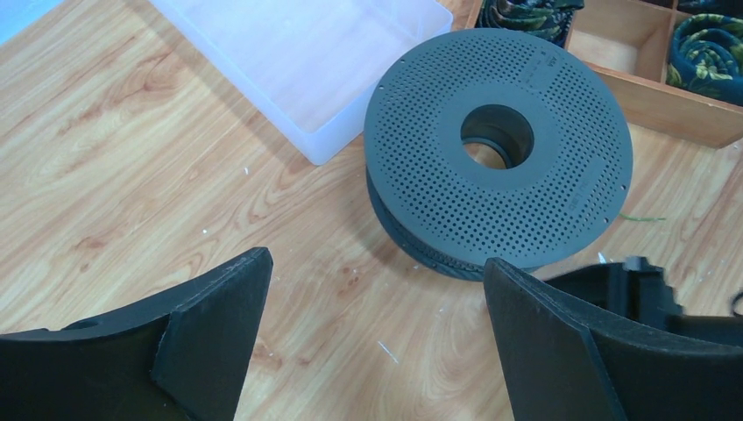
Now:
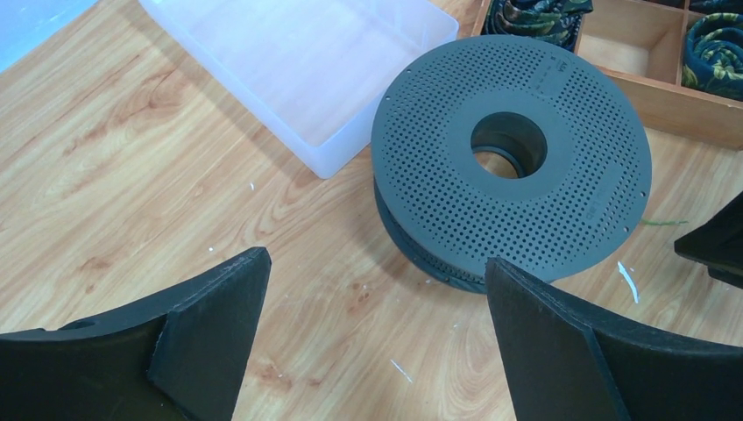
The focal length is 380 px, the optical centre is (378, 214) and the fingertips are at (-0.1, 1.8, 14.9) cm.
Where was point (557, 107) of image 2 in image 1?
[545, 101]
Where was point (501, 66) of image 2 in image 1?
[493, 59]
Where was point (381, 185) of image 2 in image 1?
[373, 173]
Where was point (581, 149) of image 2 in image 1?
[566, 142]
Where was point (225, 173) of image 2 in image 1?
[220, 157]
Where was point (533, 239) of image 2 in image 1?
[517, 228]
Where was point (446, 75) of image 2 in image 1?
[439, 67]
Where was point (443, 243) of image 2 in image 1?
[431, 229]
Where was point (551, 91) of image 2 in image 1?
[540, 85]
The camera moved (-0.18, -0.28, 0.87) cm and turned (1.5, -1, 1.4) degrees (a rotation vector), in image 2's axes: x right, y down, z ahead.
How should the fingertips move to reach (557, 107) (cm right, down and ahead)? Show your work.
Same point in image 1: (545, 101)
Lens distortion: small
Without the rotation = (545, 101) rotated by (-1.5, 1, -1.4) degrees = (549, 107)
Shift in x = 549 − 557 = -8 px, too small to triangulate
Depth ≈ 28.0 cm
Right of the camera ≈ 13.4 cm
Down from the camera ≈ -8.0 cm
From the fingertips = (right, down, depth) − fingertips = (13.4, -8.0, 28.0) − (-0.1, 1.8, 14.9) = (13.5, -9.8, 13.1) cm
Would closing now pinch that exact spot? no
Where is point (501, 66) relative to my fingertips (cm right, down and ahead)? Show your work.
Same point in image 1: (493, 59)
Lens distortion: small
Without the rotation = (493, 59) rotated by (-1.5, 1, -1.4) degrees = (495, 67)
Shift in x = 495 − 501 = -6 px, too small to triangulate
Depth ≈ 29.4 cm
Right of the camera ≈ 9.6 cm
Down from the camera ≈ -11.6 cm
From the fingertips = (right, down, depth) − fingertips = (9.6, -11.6, 29.4) − (-0.1, 1.8, 14.9) = (9.7, -13.4, 14.5) cm
Would closing now pinch that exact spot? no
